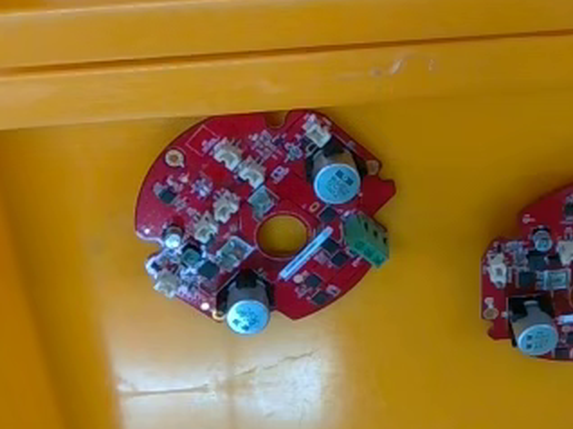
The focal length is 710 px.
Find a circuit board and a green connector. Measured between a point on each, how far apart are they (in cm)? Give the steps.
Circuit board: at (204, 208), depth ≈ 25.7 cm
Green connector: at (364, 237), depth ≈ 26.1 cm
Gap in the image plane ≈ 5.9 cm
Depth gap = 26.1 − 25.7 = 0.4 cm
Straight-line distance = √(gap in the image plane² + depth gap²) = √(5.9² + 0.4²) = 5.9 cm
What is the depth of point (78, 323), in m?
0.283
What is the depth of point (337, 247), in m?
0.270
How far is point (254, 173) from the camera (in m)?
0.251
